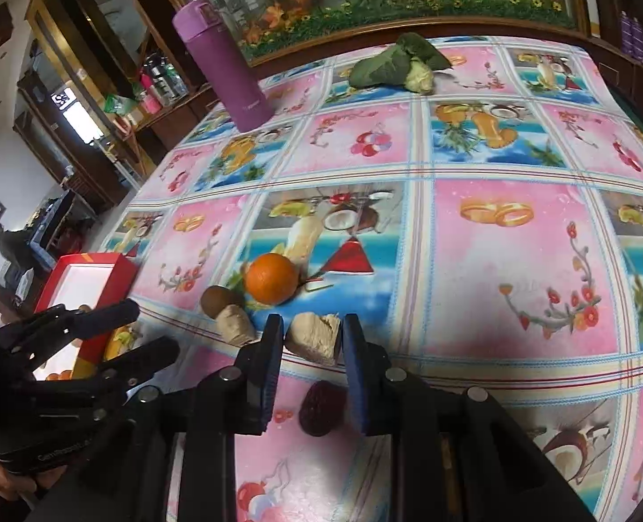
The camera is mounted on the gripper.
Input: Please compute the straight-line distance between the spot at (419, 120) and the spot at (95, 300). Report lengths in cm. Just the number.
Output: 43
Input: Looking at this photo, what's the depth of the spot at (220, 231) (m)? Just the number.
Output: 0.24
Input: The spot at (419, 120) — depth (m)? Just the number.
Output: 0.24
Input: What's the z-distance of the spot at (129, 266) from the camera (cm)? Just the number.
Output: 25
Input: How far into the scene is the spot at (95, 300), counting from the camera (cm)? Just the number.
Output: 25
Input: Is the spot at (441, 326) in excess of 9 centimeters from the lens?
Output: yep
